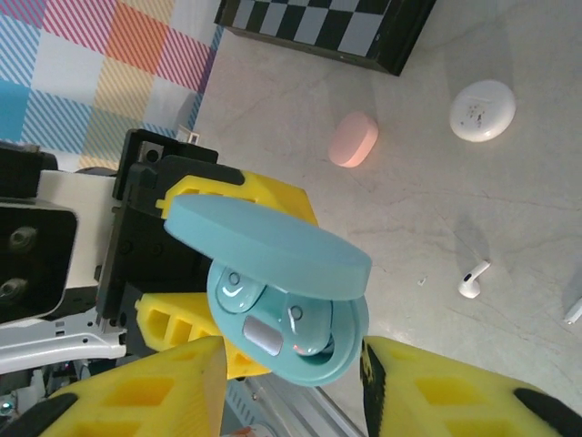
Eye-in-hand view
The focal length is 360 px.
> For alignment with the pink oval case located at (354, 138), is a rightward move of the end effector required?
Yes.
> The white oval case located at (482, 109) closer than 170 millimetres to the fingertips?
No.
> What forward distance along the gripper's axis separates the fingertips from the pink oval case located at (354, 138)? Use a full sentence.
Moving straight along its axis, the tool tip reaches the level of the pink oval case located at (354, 138) after 300 millimetres.
